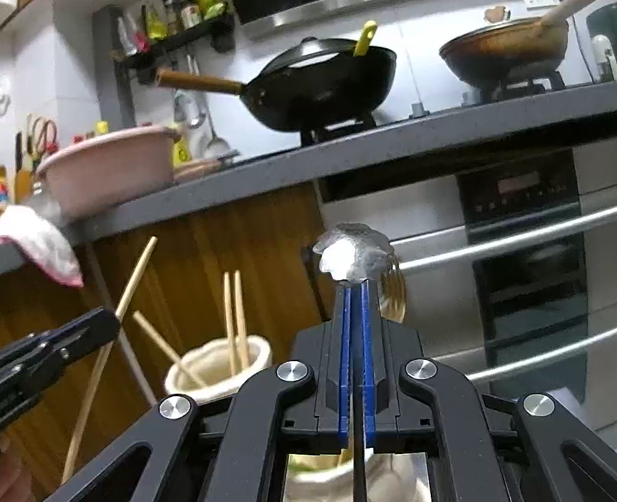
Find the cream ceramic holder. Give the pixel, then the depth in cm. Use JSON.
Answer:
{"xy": [218, 360], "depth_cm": 29.4}

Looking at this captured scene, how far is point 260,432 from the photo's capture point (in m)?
0.068

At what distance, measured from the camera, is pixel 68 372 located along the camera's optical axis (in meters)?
0.557

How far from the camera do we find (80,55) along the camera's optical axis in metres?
1.004

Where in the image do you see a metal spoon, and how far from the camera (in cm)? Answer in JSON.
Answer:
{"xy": [353, 256], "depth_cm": 13.1}

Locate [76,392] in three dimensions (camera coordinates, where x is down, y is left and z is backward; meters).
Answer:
(0.266, 0.424, -0.559)

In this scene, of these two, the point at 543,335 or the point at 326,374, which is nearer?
the point at 326,374

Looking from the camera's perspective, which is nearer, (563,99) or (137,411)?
(563,99)

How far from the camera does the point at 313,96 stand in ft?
2.246

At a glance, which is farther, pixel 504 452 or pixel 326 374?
pixel 326 374

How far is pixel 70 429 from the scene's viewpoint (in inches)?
20.20

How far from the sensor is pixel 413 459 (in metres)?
0.295

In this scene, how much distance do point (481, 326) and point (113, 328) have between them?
52.8 centimetres

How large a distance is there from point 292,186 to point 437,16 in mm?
796

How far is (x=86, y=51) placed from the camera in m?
1.033

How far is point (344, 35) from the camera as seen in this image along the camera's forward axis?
99.0 cm

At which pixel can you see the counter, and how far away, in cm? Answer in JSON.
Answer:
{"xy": [479, 122], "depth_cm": 44.7}

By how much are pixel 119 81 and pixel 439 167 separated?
3.682 ft

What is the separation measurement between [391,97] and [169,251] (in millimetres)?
756

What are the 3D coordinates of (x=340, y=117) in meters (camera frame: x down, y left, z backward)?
(-0.274, -0.062, -0.746)
